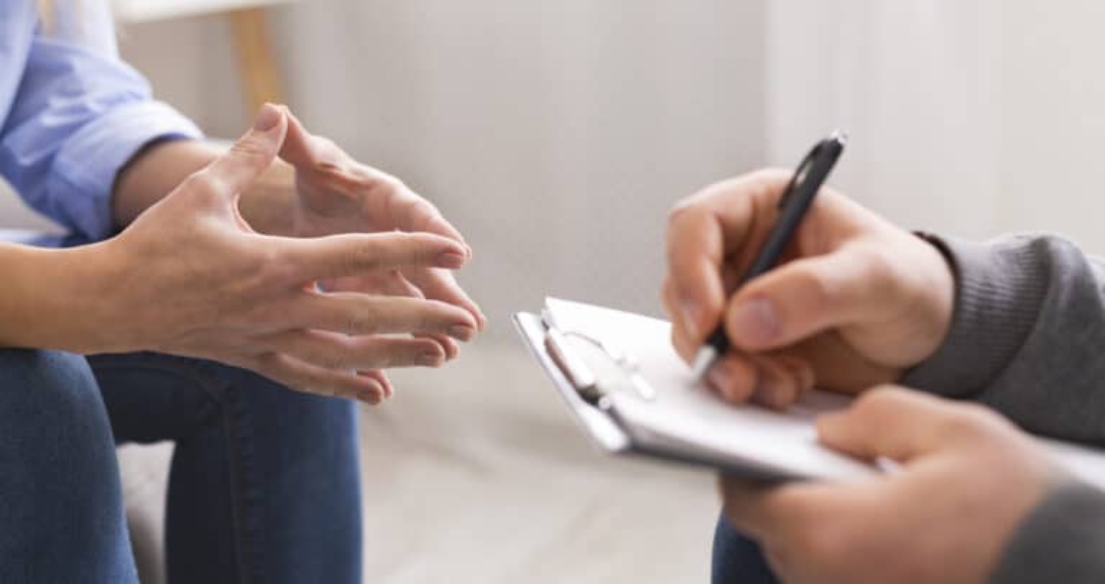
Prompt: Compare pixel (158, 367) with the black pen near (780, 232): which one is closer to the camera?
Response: The black pen near (780, 232) is closest.

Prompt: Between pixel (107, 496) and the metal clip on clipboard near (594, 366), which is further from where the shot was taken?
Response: The farther one is pixel (107, 496).

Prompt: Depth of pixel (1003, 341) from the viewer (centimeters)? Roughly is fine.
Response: Maybe 88 cm.

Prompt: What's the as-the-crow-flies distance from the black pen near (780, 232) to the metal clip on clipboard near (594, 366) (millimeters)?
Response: They're about 111 mm apart.

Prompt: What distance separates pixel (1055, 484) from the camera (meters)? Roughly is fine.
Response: About 0.73 m from the camera.

